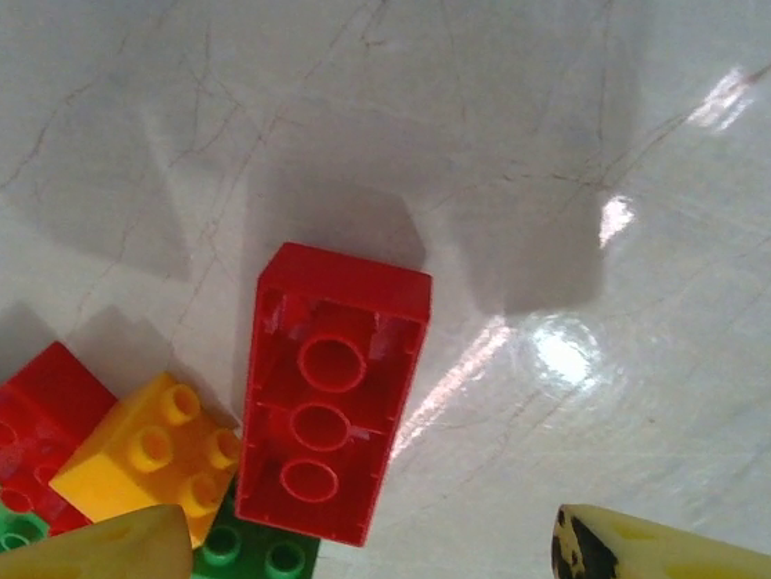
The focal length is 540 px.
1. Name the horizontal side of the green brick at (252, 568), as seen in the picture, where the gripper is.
Right
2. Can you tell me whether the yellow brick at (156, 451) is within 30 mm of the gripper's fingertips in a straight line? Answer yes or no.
No
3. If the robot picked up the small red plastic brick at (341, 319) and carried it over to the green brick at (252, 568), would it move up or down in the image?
Down
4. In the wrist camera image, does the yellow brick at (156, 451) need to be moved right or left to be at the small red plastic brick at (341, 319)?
Right
